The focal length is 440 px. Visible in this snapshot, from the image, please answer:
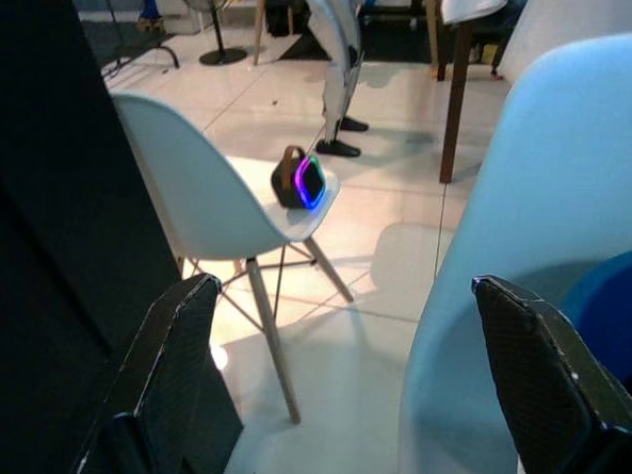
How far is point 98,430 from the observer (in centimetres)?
6.5

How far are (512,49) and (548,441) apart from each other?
1128 millimetres

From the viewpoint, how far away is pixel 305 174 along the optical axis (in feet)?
2.71

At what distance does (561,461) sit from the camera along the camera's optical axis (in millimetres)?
72

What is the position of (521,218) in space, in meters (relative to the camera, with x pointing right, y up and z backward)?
(0.177, 0.015, -0.372)

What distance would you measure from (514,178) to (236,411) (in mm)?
756

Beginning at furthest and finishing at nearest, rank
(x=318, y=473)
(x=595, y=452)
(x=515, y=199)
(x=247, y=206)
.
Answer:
(x=318, y=473)
(x=247, y=206)
(x=515, y=199)
(x=595, y=452)

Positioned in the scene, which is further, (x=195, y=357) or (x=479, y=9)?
(x=479, y=9)

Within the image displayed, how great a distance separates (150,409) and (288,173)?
762 mm

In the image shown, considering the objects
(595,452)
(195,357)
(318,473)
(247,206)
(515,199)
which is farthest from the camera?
(318,473)

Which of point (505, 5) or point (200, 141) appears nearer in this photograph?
point (200, 141)

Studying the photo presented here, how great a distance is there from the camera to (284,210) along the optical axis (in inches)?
33.25

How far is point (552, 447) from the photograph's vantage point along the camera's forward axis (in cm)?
7.4

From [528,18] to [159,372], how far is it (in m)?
1.11

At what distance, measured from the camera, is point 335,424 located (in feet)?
2.99

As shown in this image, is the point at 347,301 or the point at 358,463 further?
the point at 347,301

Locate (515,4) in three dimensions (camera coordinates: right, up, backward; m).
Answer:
(0.494, 0.576, -1.064)

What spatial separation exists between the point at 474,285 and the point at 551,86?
0.997 feet

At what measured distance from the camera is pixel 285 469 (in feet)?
2.80

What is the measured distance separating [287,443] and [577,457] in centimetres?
91.2

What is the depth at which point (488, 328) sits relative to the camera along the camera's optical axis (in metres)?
0.10

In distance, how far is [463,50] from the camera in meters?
1.23

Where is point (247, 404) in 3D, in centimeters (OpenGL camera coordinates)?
(-14.8, -36.6, -95.7)
